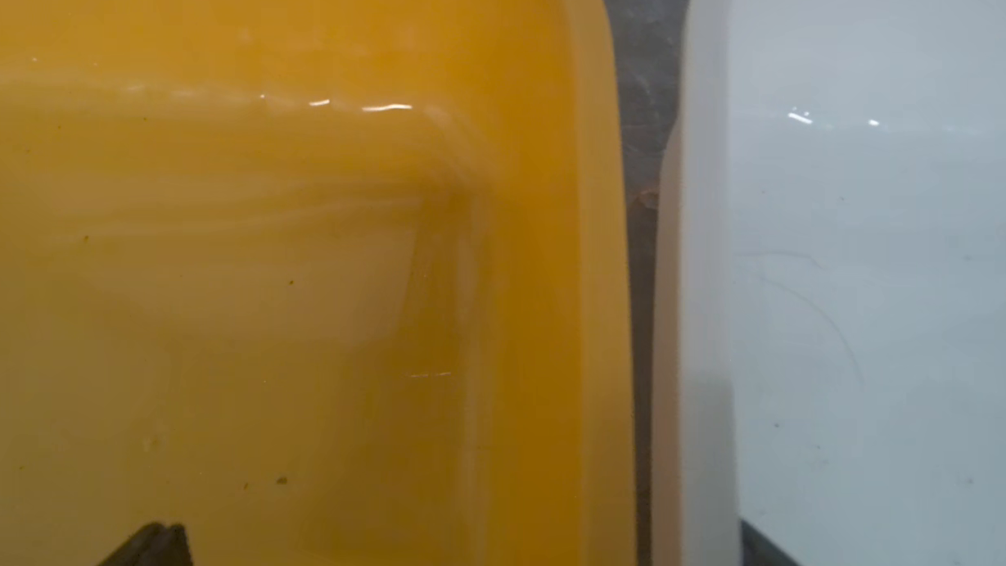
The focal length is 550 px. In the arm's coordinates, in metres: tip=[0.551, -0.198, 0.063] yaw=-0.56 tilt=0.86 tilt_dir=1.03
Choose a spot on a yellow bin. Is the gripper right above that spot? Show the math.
Yellow bin: at (578, 78)
Going straight down, the gripper lands at: (444, 522)
Error right in the picture ≈ 0.027 m
Error up in the picture ≈ 0.074 m
Picture right, in the arm's axes = (cos(yaw), sin(yaw)) = (cos(-0.56), sin(-0.56)) = (0.847, -0.531)
Picture up, in the arm's axes = (-sin(yaw), cos(yaw)) = (0.531, 0.847)
Move = error right × picture right + error up × picture up = 0.027 × (0.847, -0.531) + 0.074 × (0.531, 0.847) = (0.062, 0.048) m
Target = tip + move = (0.551, -0.198) + (0.062, 0.048) = (0.613, -0.150) m
Distance to move = √(0.062² + 0.048²) = 0.078 m
Lined up (within 0.02 m)? 0.078 ≥ 0.02, so no
